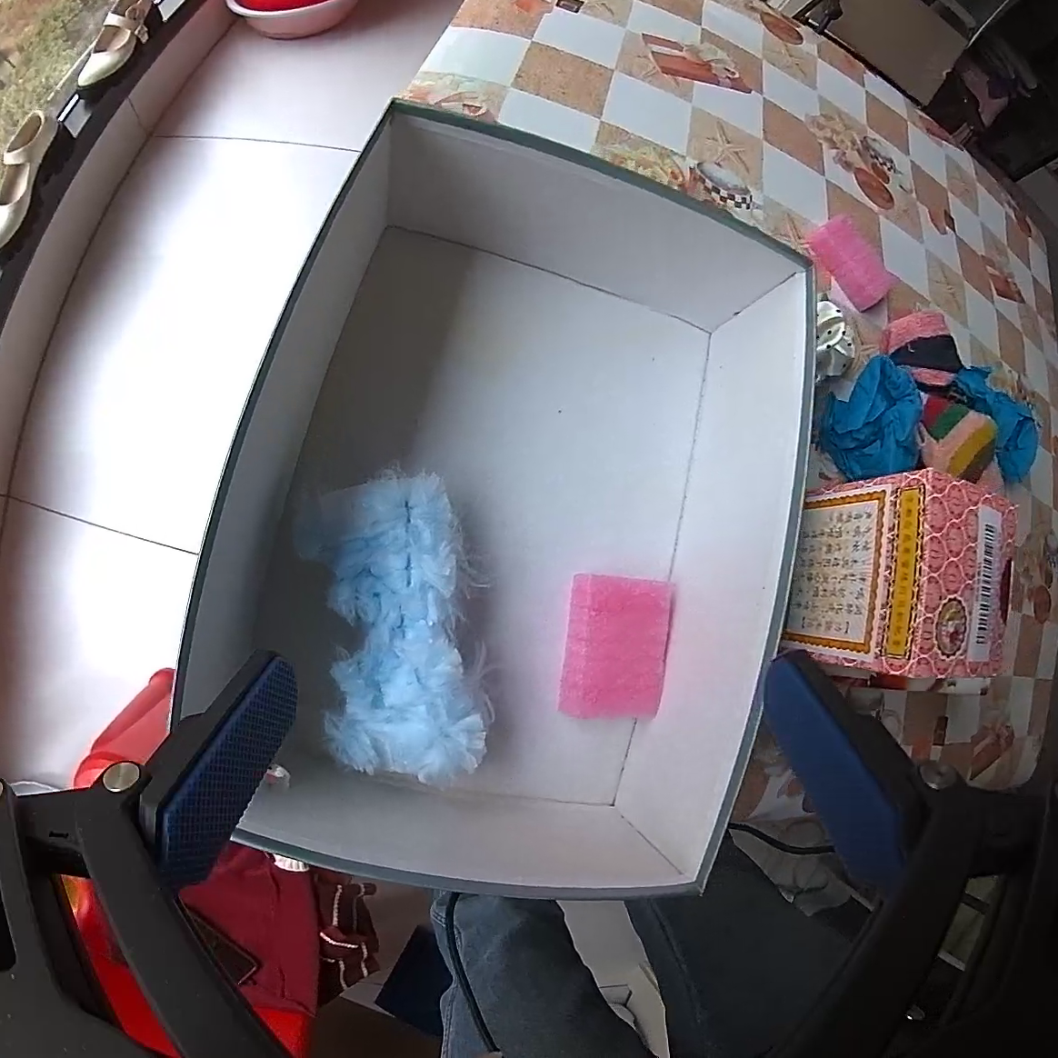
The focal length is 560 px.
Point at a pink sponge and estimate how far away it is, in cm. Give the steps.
Position in the image: (617, 645)
Opposite edges: (607, 720), (624, 575)
Span in pixels = √((624 − 607)² + (720 − 575)²) = 146 px
Actual span ≈ 7.0 cm
Depth = focal length × actual span ÷ span in pixels = 560 × 7.0 ÷ 146 = 26.8 cm
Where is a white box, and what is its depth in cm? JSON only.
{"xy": [762, 441], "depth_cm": 23.4}
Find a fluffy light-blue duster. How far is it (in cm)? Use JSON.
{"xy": [403, 621], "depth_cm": 22.1}
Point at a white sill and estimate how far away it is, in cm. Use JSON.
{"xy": [117, 350], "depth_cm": 70.7}
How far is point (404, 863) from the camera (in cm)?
15.9
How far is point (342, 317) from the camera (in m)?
0.25
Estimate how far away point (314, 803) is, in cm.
18.4
